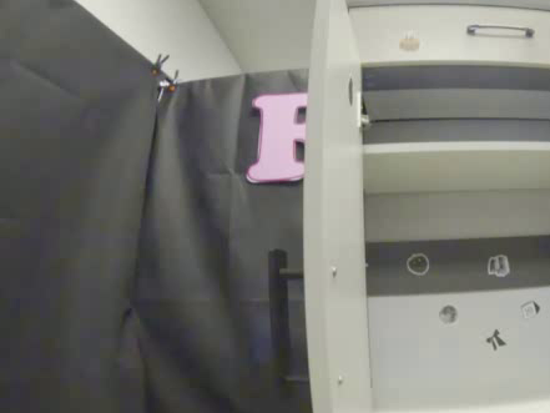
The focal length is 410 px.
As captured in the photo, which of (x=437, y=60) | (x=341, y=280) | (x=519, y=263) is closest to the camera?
(x=341, y=280)

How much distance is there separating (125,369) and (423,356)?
0.792m

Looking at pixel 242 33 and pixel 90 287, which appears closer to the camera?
pixel 90 287

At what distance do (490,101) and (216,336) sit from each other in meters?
0.963

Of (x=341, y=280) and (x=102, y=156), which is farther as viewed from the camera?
(x=102, y=156)

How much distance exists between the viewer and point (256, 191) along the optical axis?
116.2cm

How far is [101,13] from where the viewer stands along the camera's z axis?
1.421 m

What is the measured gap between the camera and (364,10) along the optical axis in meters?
0.632

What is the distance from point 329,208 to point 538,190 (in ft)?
2.102

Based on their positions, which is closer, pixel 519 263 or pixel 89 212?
pixel 519 263

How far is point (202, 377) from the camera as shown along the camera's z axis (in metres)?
1.054

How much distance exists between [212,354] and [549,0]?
284.5cm

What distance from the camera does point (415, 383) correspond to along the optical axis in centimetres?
72.2

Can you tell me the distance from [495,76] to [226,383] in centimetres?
108.3

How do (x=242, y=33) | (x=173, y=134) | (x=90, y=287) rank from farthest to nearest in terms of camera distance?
(x=242, y=33), (x=173, y=134), (x=90, y=287)

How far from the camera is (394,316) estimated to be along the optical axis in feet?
2.509

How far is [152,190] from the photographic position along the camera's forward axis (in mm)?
1222

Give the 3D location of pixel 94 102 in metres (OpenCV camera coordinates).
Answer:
(-0.541, -0.334, 1.041)

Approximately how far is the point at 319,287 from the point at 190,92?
1.218 meters

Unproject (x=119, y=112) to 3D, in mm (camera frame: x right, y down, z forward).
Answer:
(-498, -323, 1147)

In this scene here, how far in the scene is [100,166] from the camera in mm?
1059

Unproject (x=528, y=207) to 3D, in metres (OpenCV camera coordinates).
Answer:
(0.528, -0.005, 0.717)

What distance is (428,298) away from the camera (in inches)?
29.61
